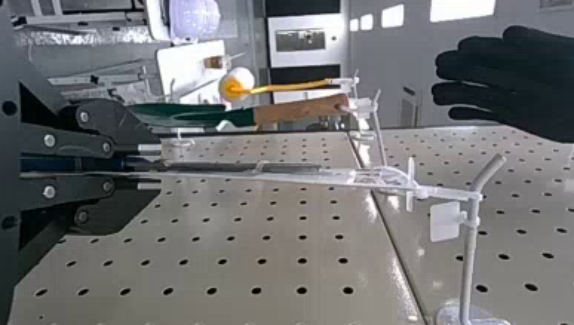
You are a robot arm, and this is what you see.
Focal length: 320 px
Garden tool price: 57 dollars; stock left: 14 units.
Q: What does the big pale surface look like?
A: It is a pale, flat panel covered with rows of small dark holes.
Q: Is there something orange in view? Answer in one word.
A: Yes
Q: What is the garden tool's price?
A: The garden tool's price is 57 dollars.
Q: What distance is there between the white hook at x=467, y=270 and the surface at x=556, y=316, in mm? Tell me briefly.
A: I get 75 millimeters.
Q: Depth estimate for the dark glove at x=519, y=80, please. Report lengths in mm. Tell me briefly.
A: Somewhere near 258 millimeters.
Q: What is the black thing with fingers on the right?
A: A black glove
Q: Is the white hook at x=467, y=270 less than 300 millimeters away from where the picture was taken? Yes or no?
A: Yes
